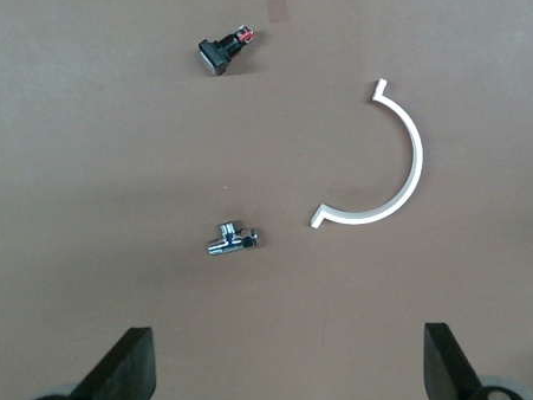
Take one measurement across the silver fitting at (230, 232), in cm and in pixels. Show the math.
Actual span ≈ 3.7 cm
Edge pixels: (228, 221), (234, 250)
Span in pixels = √((234 − 228)² + (250 − 221)²) = 30 px
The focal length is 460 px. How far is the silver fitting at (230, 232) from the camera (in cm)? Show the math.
Distance = focal length × actual span / span in pixels = 460 × 3.7 / 30 = 56.7 cm
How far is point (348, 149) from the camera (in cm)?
56.3
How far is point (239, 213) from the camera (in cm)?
57.4
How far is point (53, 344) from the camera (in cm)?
59.6
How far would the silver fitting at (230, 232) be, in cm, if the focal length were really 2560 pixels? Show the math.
Distance = focal length × actual span / span in pixels = 2560 × 3.7 / 30 = 315.7 cm
